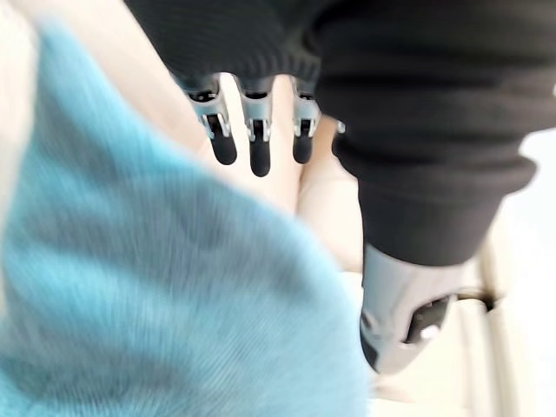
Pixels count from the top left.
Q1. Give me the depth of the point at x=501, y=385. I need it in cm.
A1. Depth: 45.8 cm.

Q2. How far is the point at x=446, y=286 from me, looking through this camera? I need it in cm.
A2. 7.6 cm from the camera.

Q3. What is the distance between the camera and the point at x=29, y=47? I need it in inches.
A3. Estimated at 5.6 in.

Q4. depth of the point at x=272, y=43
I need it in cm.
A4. Around 6.3 cm.

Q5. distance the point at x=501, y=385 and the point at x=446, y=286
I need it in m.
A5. It comes to 0.582 m.

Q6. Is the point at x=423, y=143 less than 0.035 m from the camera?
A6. No.

